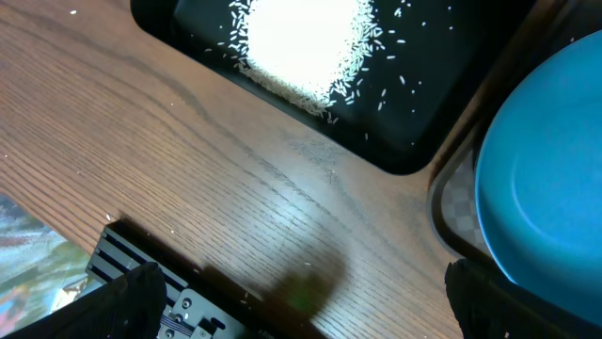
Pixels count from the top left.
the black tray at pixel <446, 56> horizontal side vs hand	right
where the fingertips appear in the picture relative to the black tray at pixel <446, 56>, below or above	below
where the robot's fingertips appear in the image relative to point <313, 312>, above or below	above
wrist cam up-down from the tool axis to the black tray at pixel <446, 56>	1.8 in up
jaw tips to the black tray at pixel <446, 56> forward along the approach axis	7.3 in
